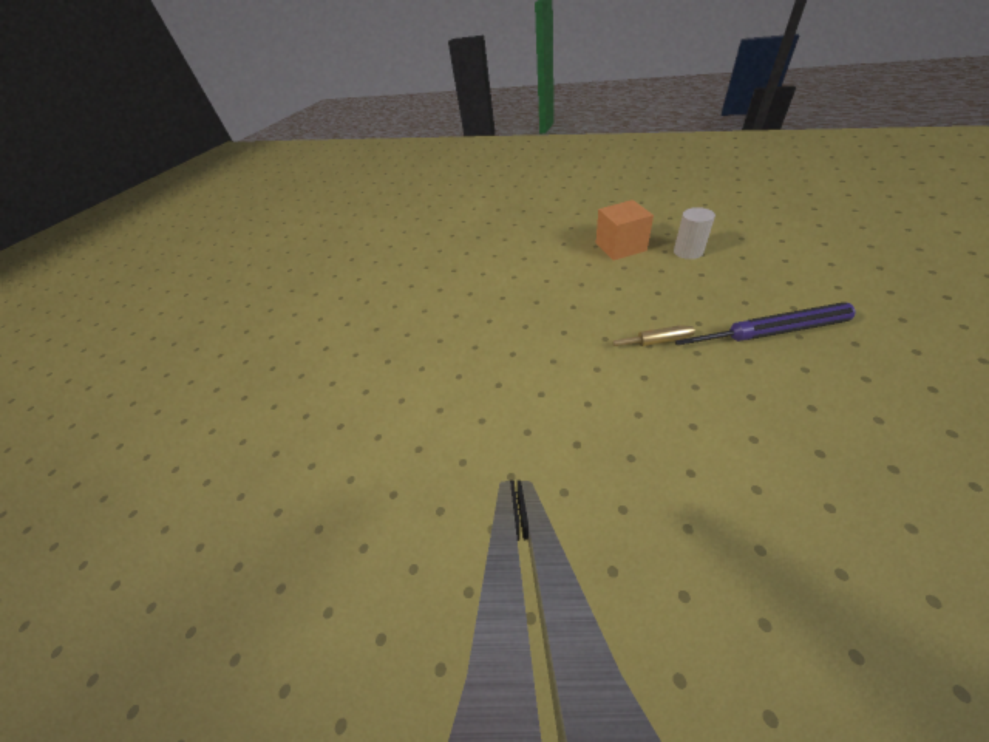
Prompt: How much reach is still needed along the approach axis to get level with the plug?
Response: 12.5 cm.

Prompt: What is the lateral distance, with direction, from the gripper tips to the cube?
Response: 9.9 cm to the right.

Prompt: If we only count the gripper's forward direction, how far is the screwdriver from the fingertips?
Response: 11.5 cm.

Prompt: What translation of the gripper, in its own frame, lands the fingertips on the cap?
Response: 15.0 cm to the right; 9.6 cm up; 19.0 cm forward.

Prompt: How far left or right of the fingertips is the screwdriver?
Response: 17.2 cm to the right.

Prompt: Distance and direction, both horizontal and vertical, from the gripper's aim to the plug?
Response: 10.0 cm to the right; 2.8 cm up.

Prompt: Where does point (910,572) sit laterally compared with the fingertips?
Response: 15.9 cm to the right.

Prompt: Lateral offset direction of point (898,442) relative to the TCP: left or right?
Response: Right.

